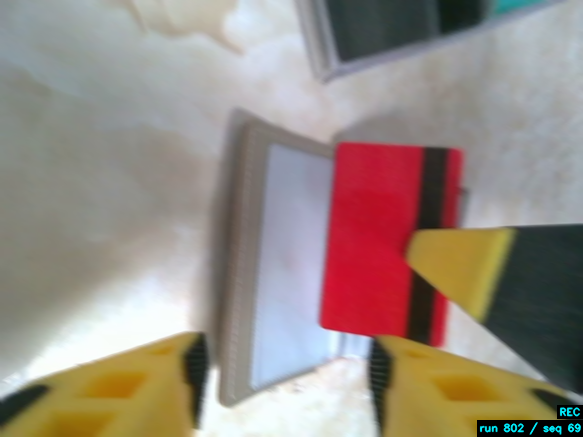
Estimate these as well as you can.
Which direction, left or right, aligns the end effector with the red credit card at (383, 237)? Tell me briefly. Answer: Pretty sure it's right.
